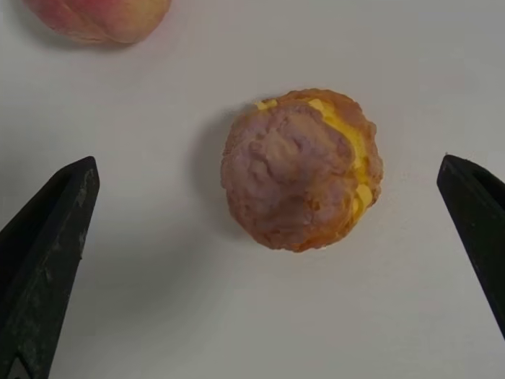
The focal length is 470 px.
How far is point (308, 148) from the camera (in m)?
0.191
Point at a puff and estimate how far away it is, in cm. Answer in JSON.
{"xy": [302, 170], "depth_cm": 19.0}
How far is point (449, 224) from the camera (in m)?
0.239
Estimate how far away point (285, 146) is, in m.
0.192
